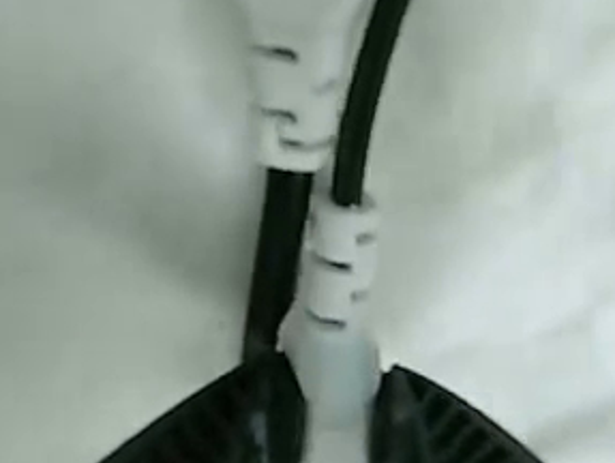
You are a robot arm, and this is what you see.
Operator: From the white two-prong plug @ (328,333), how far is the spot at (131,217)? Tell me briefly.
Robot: 1 inch or so.
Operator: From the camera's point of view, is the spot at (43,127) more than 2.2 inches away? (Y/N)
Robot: Y.
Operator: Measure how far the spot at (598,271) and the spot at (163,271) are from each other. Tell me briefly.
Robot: Best guess: 2 inches.
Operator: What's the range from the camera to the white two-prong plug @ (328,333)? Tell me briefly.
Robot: Roughly 5 inches from the viewpoint.
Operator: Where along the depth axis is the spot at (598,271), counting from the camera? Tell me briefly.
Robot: I'd estimate 5 inches.
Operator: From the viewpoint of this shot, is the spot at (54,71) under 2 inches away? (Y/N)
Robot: N.
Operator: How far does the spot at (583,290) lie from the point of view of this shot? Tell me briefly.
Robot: Maybe 5 inches.
